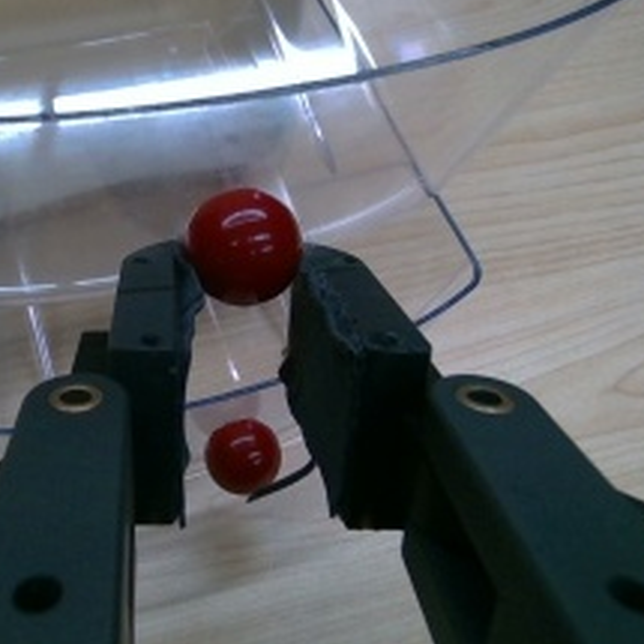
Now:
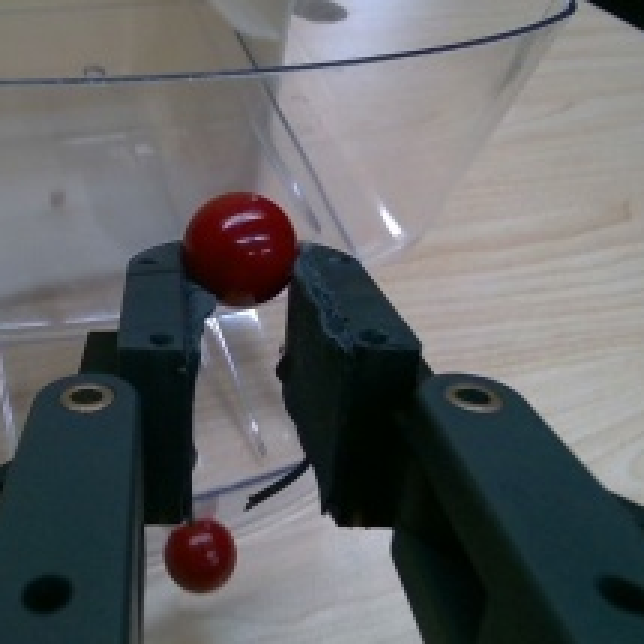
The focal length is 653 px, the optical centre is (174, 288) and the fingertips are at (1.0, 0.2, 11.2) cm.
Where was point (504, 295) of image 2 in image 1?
[561, 186]
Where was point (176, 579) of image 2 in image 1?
[218, 481]
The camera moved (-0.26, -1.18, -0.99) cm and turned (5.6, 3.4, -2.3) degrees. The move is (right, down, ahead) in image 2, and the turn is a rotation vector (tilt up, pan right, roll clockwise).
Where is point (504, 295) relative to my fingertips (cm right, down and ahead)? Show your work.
In image 1: (561, 186)
Lens distortion: small
Without the rotation = (561, 186) rotated by (-5.6, -3.4, 2.3) degrees = (510, 267)
Shift in y = 267 - 295 = -28 px
Pixels from centre = 267 - 288 = -21 px
Depth = (focal length × move down - pixels from centre × move ahead) / shift = (653 × (-1.18) - (-21) × (-0.99)) / (-28) = (-770.54 - 20.79) / (-28) = -791.33 / (-28) = 28.3 cm
Right of the camera = (x - centre x) × depth / focal length = (504 - 174) × 28.3 / 653 = 14.3 cm
Down from the camera = (y - centre y) × depth / focal length = (295 - 288) × 28.3 / 653 = 0.3 cm
Offset = (right, down, depth) - fingertips = (14.3, 0.3, 28.3) - (1.0, 0.2, 11.2) = (13.3, 0.1, 17.1) cm
Between the fingers? no
